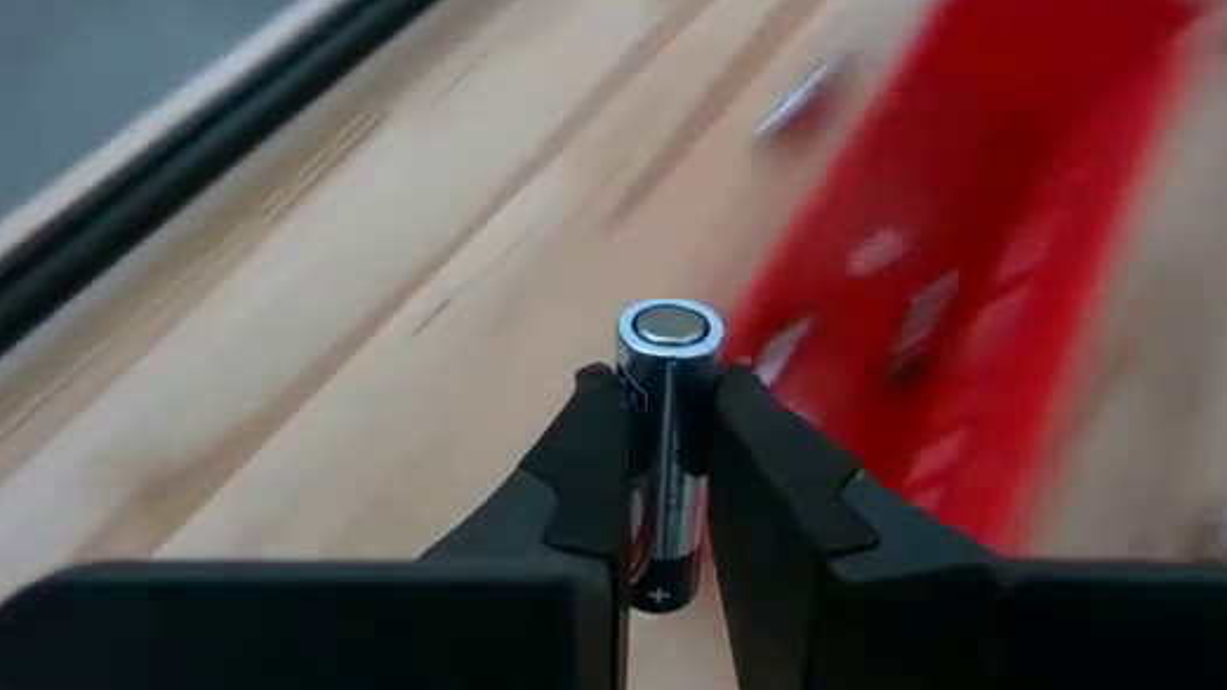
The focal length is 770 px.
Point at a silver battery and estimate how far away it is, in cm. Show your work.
Location: (672, 330)
Edge pixels: (654, 611), (674, 299)
Size in the image = √((674 - 654)² + (611 - 299)²) = 313 px
True size ≈ 4.4 cm
Distance = focal length · true size / size in the image = 770 · 4.4 / 313 = 10.8 cm
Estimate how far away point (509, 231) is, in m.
0.334
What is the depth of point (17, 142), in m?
1.189
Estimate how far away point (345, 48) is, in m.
0.343
